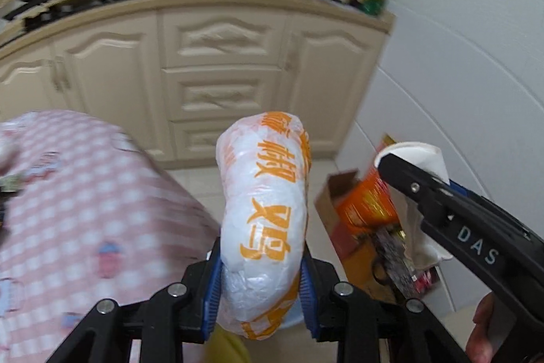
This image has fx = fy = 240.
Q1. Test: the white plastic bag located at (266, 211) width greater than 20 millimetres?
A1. Yes

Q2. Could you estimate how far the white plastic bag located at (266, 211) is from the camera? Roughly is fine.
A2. ~4 inches

